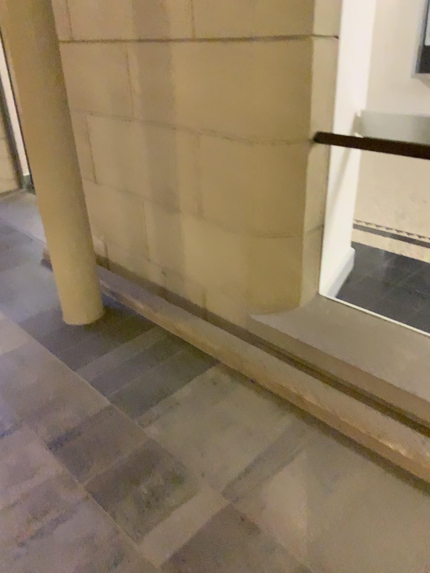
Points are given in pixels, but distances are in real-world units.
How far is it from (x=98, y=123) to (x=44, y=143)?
28.9 inches

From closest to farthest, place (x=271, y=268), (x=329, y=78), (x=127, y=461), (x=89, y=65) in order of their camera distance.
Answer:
(x=127, y=461) → (x=329, y=78) → (x=271, y=268) → (x=89, y=65)

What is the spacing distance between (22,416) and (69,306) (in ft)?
2.29

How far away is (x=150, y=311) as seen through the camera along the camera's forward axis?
8.18 ft

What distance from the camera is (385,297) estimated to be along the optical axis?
8.71 ft

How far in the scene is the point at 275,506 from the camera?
1521 mm

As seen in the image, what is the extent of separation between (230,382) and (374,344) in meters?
0.64

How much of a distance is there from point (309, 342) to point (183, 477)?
82 centimetres

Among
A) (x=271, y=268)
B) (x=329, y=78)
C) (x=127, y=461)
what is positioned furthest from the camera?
(x=271, y=268)

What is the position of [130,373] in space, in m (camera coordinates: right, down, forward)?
(-0.38, 0.42, 2.14)

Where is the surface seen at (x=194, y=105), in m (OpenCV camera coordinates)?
(-0.09, -0.79, 2.14)

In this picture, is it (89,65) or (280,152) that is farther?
(89,65)

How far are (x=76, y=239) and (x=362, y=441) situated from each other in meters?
1.57

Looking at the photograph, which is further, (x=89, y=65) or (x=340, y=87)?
(x=89, y=65)

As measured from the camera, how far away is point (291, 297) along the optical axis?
2.31m

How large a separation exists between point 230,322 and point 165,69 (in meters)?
1.26

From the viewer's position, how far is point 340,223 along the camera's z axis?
2.35 m

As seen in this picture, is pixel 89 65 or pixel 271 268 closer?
pixel 271 268

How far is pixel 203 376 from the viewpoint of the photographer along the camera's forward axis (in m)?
2.10

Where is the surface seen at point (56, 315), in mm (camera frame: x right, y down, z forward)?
(-861, 193, 2596)

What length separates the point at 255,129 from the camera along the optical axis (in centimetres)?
196

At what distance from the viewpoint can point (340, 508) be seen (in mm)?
1505

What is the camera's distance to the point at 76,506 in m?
1.55
